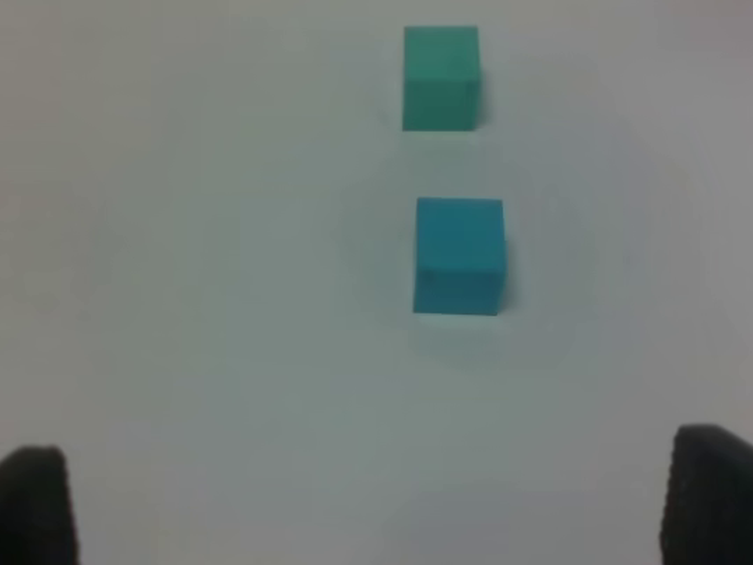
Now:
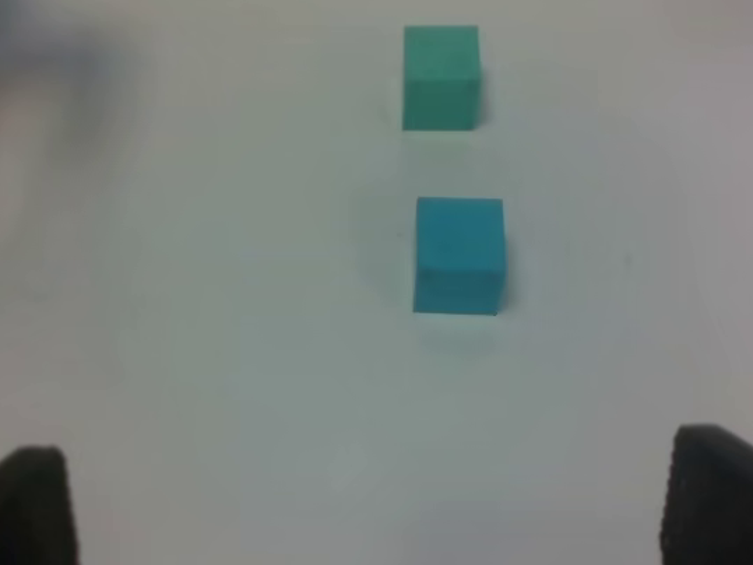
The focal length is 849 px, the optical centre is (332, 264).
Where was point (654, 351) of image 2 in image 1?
[654, 352]
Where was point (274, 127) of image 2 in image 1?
[274, 128]
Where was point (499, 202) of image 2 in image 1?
[499, 202]
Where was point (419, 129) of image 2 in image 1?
[419, 130]
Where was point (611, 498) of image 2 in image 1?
[611, 498]
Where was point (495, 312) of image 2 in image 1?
[495, 312]
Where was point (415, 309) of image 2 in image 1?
[414, 310]
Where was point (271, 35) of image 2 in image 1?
[271, 36]
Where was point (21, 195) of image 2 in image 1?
[21, 195]
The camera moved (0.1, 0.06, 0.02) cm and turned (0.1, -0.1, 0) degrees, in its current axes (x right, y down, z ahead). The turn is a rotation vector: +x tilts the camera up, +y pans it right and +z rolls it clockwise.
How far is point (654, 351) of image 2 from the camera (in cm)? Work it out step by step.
Match in image 1: (654, 352)
Lens distortion: small
Corrected for the turn = (654, 352) rotated by (-0.1, 0.1, 0) degrees = (656, 354)
Parallax in y = 354 - 351 = 3 px, too small to triangulate
Depth by eye ≈ 38.9 cm
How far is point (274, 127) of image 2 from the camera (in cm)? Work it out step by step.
Match in image 1: (274, 128)
Lens distortion: small
Corrected for the turn = (274, 128) rotated by (-0.1, 0.1, 0) degrees = (276, 130)
Parallax in y = 130 - 127 = 3 px, too small to triangulate
Depth by eye ≈ 47.8 cm
